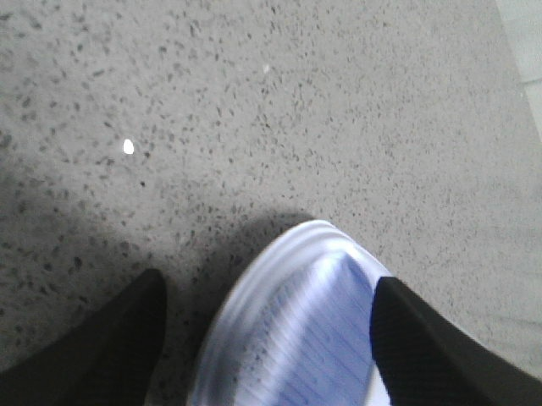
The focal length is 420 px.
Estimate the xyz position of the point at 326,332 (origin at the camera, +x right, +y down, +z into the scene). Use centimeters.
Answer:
(2.0, 5.2, 15.0)

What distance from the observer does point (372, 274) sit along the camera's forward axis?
0.524 ft

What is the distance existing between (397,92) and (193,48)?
13.8 cm

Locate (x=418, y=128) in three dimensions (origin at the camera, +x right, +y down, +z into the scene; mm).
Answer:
(89, -35, 254)

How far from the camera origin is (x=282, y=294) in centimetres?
13.5

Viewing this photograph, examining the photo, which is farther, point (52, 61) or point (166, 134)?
point (166, 134)

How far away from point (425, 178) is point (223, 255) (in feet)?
0.528

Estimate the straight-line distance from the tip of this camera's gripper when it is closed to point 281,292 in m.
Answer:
0.017

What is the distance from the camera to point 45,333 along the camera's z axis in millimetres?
106

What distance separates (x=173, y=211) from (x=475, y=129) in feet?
0.883

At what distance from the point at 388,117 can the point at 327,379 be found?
0.141 m

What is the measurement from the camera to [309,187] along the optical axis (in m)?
0.181

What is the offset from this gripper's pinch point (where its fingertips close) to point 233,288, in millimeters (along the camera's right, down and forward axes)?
(-11, -4, 3)

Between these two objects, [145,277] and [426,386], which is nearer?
[426,386]

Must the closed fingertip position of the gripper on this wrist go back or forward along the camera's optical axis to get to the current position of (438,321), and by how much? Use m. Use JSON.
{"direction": "back", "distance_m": 0.026}

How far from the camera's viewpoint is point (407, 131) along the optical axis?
24.5 centimetres

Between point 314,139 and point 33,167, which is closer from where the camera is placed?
point 33,167

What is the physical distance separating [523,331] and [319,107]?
1.113ft

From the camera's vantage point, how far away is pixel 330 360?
150mm

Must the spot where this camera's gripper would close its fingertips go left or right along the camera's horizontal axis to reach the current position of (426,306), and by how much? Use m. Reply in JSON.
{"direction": "right", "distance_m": 0.036}

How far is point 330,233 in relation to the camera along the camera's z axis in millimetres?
154

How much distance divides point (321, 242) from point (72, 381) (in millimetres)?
95

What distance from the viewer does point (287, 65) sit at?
17.3 cm

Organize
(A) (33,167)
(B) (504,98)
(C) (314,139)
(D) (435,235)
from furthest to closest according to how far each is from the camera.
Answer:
1. (B) (504,98)
2. (D) (435,235)
3. (C) (314,139)
4. (A) (33,167)

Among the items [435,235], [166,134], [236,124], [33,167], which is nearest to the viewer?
[33,167]

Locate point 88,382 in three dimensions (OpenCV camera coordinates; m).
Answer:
(-0.029, 0.031, 0.067)

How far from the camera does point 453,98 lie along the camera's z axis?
0.959 ft
